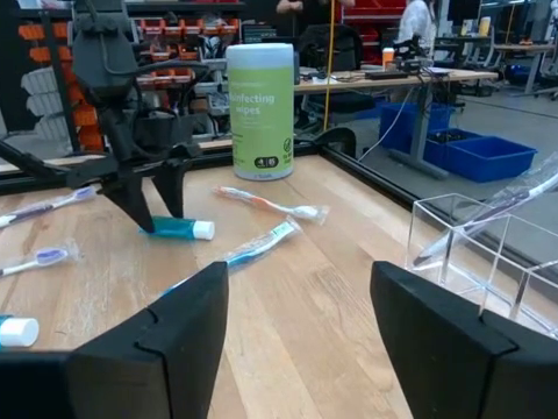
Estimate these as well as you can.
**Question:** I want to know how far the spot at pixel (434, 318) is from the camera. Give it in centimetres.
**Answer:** 7.5 centimetres

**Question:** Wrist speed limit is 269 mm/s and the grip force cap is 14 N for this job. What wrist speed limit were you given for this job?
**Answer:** My wrist speed limit for this job is 269 mm/s.

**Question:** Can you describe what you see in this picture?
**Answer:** Your view shows a wooden table with wrapped toothbrushes, small tubes, a wipes canister and a clear divided holder, with another robot arm reaching in and a workshop behind.

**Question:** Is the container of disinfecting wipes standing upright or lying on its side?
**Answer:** The container of disinfecting wipes is standing upright.

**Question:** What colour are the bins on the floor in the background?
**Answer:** The bins on the floor are blue.

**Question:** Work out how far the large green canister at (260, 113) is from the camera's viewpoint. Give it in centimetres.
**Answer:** 59.5 centimetres

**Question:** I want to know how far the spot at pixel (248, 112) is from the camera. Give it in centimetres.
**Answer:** 59.7 centimetres

